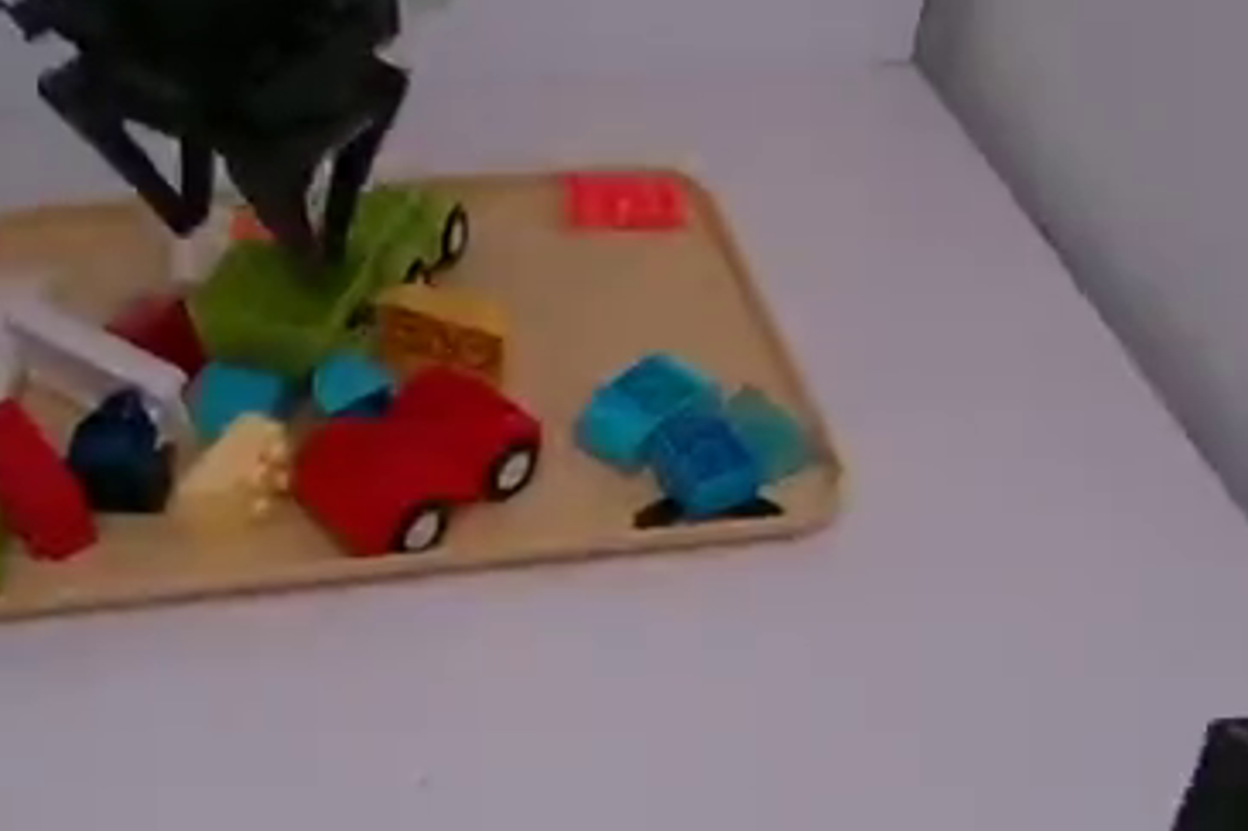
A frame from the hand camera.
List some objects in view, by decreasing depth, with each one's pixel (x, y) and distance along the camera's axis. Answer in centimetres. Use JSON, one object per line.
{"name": "red toy block", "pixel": [596, 203], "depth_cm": 71.1}
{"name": "red toy block", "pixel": [162, 326], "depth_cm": 58.9}
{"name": "yellow toy block", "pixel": [463, 330], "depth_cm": 58.7}
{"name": "blue toy block", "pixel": [781, 446], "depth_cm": 55.8}
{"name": "blue toy block", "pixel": [617, 425], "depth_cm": 55.7}
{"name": "white toy block", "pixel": [83, 364], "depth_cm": 55.3}
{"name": "blue toy block", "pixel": [220, 394], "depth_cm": 55.2}
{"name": "blue toy block", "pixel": [347, 384], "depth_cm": 55.0}
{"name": "blue toy block", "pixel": [699, 456], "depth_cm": 53.7}
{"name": "blue toy block", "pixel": [117, 453], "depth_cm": 51.4}
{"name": "red toy car", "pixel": [388, 483], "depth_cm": 51.3}
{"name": "yellow toy block", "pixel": [237, 480], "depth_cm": 51.0}

